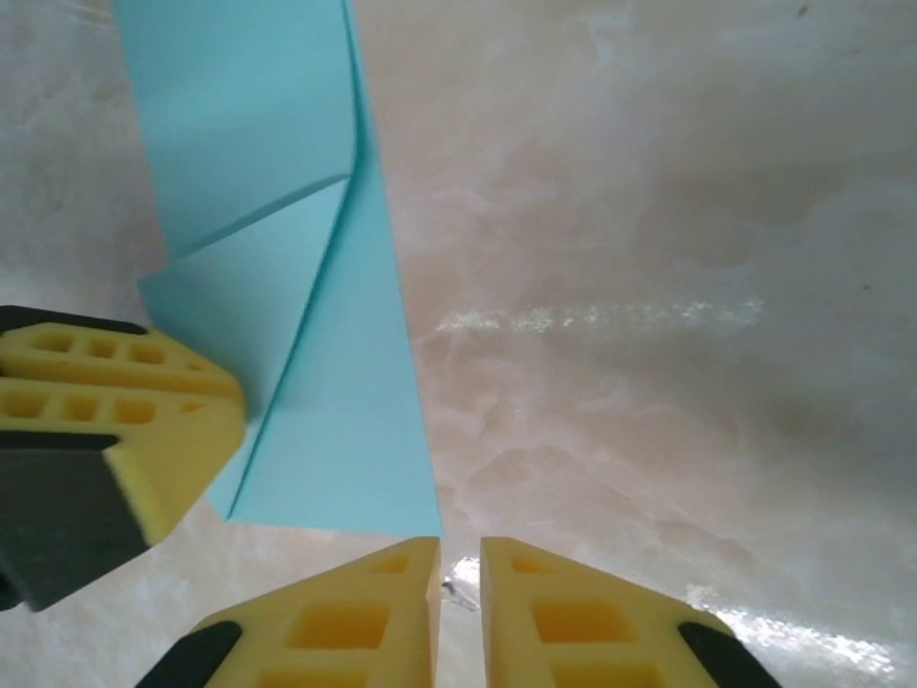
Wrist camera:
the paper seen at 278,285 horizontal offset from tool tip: left: 0.055 m
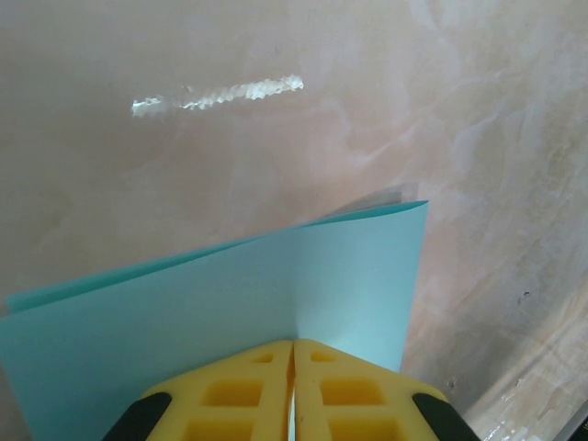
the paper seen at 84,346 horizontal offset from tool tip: left: 0.036 m
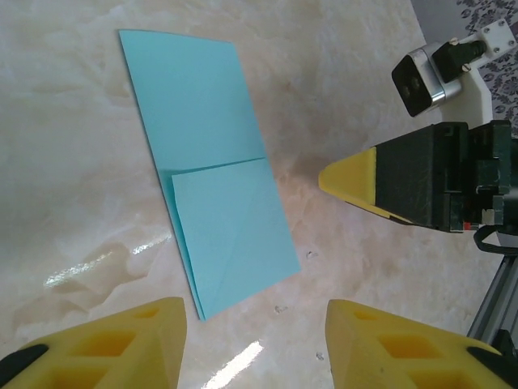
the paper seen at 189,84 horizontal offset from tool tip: left: 0.048 m
